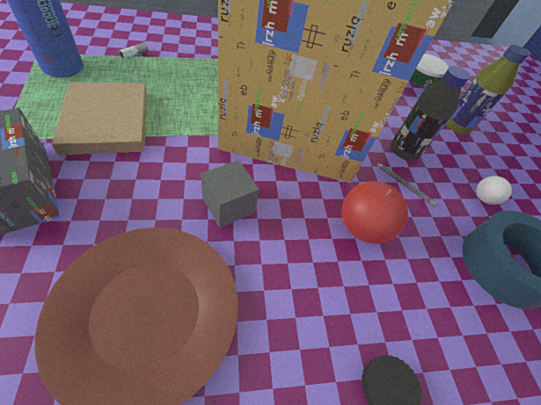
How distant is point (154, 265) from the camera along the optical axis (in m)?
0.34

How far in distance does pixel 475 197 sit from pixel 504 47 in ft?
2.01

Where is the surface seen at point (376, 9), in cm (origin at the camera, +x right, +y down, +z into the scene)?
(9.4, -17.3, 27.4)

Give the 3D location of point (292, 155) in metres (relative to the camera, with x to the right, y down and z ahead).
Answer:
(0.031, -0.068, 0.437)

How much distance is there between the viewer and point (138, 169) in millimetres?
420

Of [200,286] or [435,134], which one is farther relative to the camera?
[435,134]

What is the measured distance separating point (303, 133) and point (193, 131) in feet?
0.58

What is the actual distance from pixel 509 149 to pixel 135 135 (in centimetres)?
64.2

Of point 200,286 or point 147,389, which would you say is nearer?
point 147,389

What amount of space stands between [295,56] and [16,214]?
343 mm

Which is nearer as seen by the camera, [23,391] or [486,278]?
[23,391]

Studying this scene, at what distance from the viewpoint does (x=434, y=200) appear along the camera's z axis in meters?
0.45

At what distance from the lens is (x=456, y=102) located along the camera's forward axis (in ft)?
1.39

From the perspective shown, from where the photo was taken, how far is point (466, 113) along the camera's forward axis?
0.54m

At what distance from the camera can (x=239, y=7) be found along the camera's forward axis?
11.67 inches

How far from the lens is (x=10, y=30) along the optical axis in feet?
1.83

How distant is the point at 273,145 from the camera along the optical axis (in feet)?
1.41
